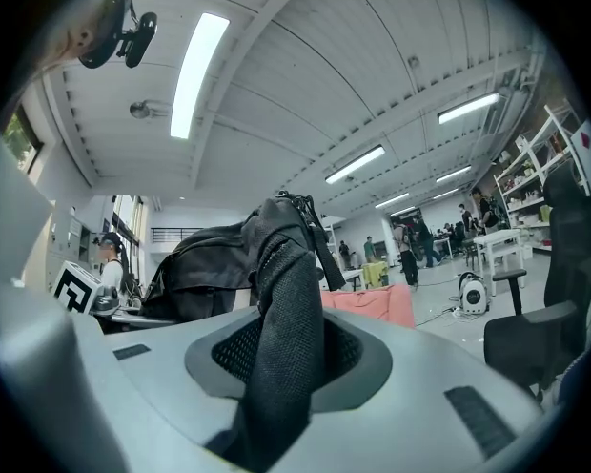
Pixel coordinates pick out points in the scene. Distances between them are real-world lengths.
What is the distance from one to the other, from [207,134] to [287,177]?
6.176 feet

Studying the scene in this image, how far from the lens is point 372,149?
1.982 metres

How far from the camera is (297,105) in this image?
1.431 meters

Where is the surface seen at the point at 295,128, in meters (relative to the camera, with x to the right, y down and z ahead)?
(0.000, -1.550, 1.785)

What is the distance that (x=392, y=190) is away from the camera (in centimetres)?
445.6

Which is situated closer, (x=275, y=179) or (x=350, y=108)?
(x=350, y=108)

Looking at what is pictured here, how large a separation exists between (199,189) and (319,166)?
2.500 metres

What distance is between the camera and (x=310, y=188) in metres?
3.664

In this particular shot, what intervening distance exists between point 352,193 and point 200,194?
418.9cm

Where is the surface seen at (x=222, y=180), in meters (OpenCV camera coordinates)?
(-1.462, -1.126, 2.608)

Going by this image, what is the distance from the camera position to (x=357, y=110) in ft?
5.095

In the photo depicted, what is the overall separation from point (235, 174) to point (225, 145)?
0.774 meters

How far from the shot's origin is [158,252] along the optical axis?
585.0 centimetres

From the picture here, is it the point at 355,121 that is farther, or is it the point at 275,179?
the point at 275,179

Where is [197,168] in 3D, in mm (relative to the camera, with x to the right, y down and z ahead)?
(-1504, -1059, 1850)

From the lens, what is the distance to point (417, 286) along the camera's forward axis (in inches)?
109.77

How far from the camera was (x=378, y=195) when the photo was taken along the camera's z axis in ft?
15.513

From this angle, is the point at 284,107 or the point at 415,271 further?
the point at 415,271

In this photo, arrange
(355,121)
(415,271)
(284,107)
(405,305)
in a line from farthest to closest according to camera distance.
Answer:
(415,271)
(355,121)
(284,107)
(405,305)

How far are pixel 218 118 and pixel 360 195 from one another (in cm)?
456.2

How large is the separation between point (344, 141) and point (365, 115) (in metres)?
0.552

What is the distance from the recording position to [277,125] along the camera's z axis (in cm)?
168.5

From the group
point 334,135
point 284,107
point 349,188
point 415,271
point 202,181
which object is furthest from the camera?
point 349,188
